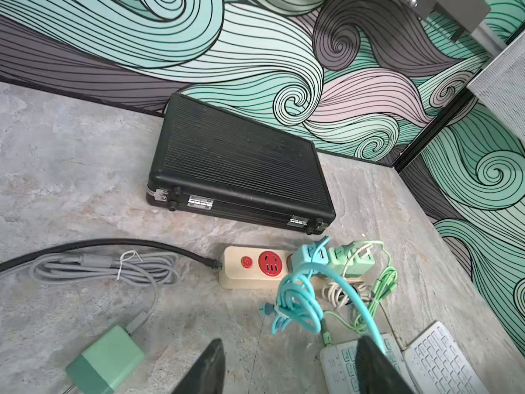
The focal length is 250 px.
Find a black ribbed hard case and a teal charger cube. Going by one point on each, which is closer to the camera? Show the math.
Black ribbed hard case: at (230, 168), depth: about 38.4 cm
Teal charger cube: at (105, 363), depth: about 21.8 cm
Compare the depths: 21.8 < 38.4
Answer: teal charger cube
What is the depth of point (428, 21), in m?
0.553
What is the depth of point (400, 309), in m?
0.461
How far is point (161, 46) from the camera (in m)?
0.432
